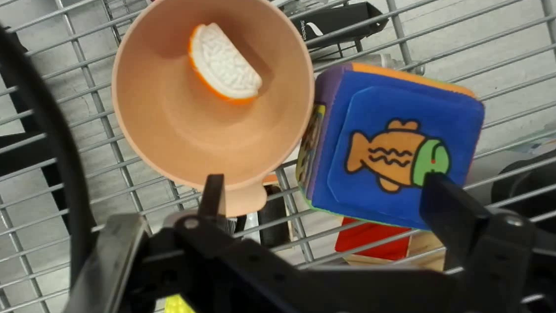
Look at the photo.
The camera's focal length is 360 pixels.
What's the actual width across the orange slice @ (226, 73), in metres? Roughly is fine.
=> 0.03 metres
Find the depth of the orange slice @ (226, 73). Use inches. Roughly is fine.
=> 9 inches
